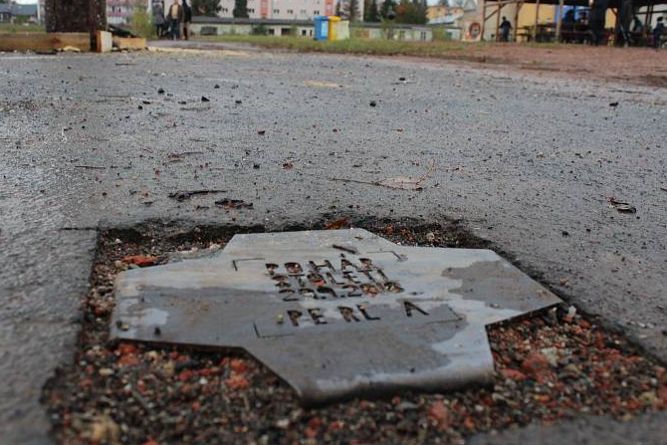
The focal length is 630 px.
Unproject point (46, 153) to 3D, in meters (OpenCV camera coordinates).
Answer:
(-1.44, -0.35, 3.13)

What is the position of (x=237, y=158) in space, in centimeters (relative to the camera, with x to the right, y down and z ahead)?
(-50, -33, 325)

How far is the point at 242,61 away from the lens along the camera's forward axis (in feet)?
34.8

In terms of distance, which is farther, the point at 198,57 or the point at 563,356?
the point at 198,57

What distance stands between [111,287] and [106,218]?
57cm

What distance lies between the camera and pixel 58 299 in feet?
5.06

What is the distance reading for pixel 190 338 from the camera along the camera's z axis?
4.60ft

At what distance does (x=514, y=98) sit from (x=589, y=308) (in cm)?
525

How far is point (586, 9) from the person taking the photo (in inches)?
1373

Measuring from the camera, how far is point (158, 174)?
2.84 metres

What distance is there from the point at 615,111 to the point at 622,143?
180cm

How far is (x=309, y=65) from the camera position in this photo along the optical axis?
10522mm

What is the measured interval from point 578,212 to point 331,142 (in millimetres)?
1644

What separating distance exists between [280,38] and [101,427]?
86.8 ft

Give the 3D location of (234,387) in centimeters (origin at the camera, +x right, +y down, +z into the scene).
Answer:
(-20, 34, 127)

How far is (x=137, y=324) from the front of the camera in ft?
4.75

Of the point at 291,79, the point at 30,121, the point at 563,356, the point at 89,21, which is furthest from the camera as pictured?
the point at 89,21

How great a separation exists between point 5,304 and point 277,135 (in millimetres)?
2590

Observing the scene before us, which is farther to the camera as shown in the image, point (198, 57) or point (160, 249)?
point (198, 57)

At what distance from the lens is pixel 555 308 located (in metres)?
1.73

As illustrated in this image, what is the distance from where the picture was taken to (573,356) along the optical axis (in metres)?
1.50

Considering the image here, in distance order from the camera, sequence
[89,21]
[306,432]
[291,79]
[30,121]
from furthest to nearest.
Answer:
[89,21]
[291,79]
[30,121]
[306,432]

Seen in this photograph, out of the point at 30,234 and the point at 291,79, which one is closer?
the point at 30,234
